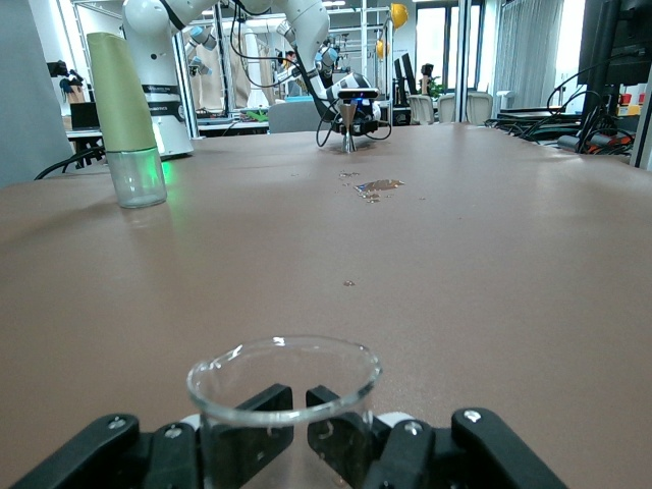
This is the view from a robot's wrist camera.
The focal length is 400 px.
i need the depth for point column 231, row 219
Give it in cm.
About 50.6 centimetres

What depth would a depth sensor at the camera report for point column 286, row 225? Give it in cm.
About 47.0 centimetres

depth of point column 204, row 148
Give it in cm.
About 133.4 centimetres

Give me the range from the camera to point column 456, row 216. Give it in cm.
About 46.8 centimetres

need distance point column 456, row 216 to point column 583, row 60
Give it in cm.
About 106.3 centimetres

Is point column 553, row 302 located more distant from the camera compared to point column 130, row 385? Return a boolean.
True

